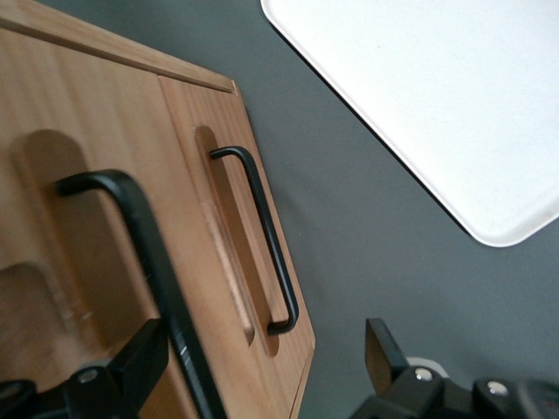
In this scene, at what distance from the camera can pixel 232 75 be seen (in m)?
0.392

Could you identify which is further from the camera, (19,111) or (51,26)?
(51,26)

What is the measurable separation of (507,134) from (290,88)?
0.758 ft

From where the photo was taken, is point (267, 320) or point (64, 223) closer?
point (64, 223)

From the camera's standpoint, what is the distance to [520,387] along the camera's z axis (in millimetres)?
90

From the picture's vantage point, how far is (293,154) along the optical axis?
0.396m

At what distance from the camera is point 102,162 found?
0.160 meters

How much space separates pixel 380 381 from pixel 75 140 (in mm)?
157

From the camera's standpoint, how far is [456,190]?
1.184 ft

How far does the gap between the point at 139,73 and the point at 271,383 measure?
0.254 m

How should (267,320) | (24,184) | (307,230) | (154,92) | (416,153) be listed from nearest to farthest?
(24,184) → (154,92) → (267,320) → (416,153) → (307,230)

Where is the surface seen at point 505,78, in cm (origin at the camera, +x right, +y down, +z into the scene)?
(21.8, -13.0, 32.8)

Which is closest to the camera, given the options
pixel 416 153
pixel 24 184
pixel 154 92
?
pixel 24 184

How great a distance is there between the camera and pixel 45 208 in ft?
0.420

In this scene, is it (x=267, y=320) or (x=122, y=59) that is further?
(x=267, y=320)

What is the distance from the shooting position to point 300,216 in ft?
1.348

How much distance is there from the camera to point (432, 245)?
1.252 feet

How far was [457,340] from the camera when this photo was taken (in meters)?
0.398

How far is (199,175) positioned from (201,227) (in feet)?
0.134

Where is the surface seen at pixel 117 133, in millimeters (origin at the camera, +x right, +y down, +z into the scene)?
(-87, -40, 175)

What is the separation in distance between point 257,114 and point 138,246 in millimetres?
295

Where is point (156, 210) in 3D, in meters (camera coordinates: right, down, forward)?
(-0.072, 0.000, 0.190)

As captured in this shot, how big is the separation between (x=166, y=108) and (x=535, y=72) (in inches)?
13.46
